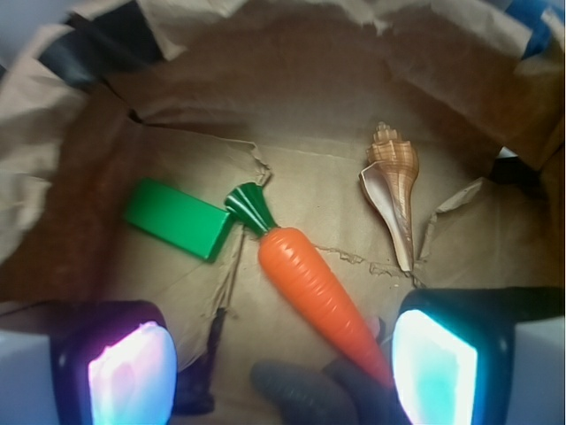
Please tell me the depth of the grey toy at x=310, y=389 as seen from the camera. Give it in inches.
That's 4.8 in.
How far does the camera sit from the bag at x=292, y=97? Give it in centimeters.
Depth: 17.9 cm.
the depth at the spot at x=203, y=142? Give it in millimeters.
The depth is 190 mm.
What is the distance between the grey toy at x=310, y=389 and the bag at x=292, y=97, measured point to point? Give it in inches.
Estimated: 6.2 in.
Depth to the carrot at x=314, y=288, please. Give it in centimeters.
Depth: 14.6 cm.
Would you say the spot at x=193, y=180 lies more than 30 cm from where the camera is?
no
